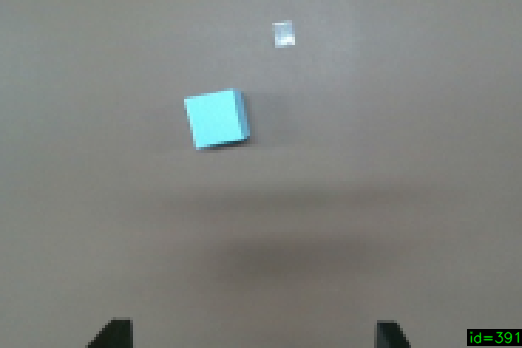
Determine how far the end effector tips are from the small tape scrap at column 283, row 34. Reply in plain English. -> Right now, the small tape scrap at column 283, row 34 is 42.1 centimeters from the gripper tips.
